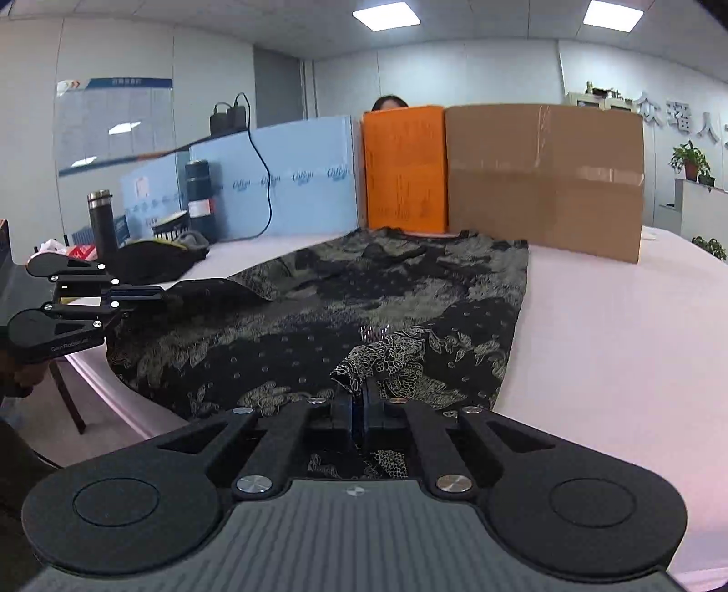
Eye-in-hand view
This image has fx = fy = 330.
Distance of the surface at (327, 241) from the lens? No need to be exact. Spell it out.
=> seventy-three centimetres
Where along the depth axis is the surface at (326, 124), counting from the camera? No need to be exact. Spell it out.
=> seventy centimetres
How long would a straight line from the surface at (563, 74) to the surface at (326, 124) be? No need to be exact. Spell it out.
=> four hundred six centimetres
